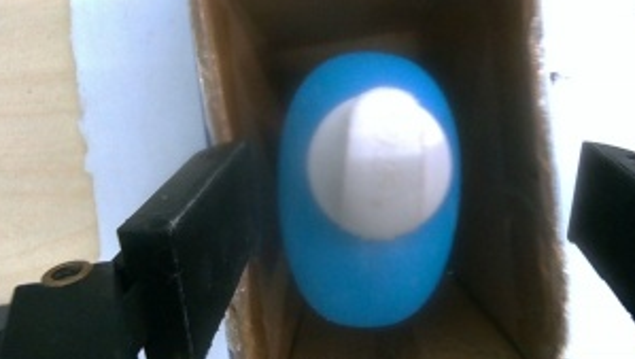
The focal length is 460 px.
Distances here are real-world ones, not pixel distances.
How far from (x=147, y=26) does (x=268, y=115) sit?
140 millimetres

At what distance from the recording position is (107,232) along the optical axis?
319 mm

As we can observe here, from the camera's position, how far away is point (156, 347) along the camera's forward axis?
0.253 feet

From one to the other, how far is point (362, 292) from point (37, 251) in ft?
0.928

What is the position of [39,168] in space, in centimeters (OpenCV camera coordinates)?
(-18.4, -0.8, 32.9)

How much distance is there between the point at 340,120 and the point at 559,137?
24.4cm

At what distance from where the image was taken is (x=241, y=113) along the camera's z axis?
0.528ft

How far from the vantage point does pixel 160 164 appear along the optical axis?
31.0 cm

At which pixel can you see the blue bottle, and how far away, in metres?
(370,207), 0.101 metres

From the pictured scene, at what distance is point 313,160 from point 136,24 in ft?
0.835

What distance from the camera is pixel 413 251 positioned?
0.410 feet

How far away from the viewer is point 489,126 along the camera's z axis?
0.546ft

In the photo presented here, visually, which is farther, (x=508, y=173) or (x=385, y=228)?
(x=508, y=173)

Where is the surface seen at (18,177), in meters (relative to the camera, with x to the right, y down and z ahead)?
(-0.198, -0.002, 0.331)

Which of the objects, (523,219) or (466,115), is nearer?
(523,219)

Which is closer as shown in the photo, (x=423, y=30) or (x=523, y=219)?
(x=523, y=219)

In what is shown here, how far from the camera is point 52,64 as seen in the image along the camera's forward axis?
32.3 cm

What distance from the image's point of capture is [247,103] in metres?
0.175
